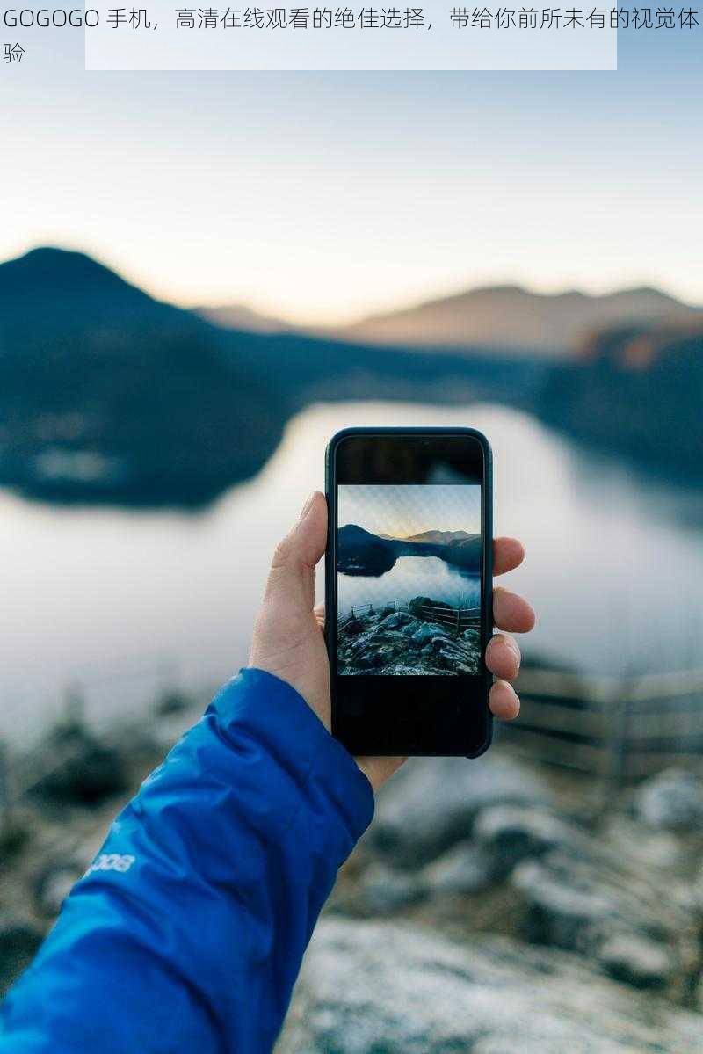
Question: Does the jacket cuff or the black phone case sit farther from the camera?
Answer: The black phone case

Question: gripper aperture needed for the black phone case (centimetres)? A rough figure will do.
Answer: 8 cm

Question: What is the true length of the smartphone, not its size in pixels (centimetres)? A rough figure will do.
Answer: 16 cm

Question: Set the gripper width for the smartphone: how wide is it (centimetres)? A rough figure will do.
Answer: 8 cm

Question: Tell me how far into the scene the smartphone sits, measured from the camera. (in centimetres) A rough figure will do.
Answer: 61 cm

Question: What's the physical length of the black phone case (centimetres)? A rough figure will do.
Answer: 16 cm

